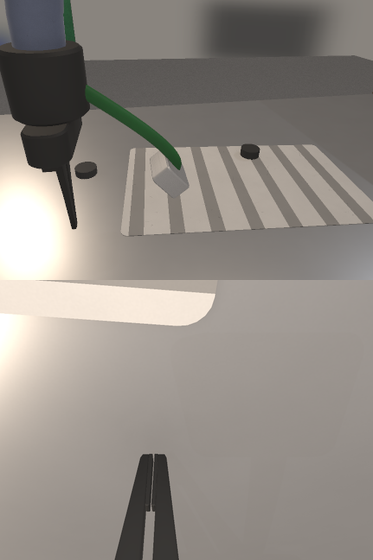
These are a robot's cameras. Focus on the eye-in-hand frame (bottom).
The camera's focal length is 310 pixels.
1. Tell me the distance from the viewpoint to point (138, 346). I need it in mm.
90 millimeters
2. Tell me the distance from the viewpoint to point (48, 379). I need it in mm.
100 millimeters
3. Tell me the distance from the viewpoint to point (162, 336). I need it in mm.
88 millimeters
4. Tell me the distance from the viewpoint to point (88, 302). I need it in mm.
79 millimeters
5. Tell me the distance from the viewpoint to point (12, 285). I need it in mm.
75 millimeters
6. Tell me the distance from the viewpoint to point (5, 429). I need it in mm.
119 millimeters
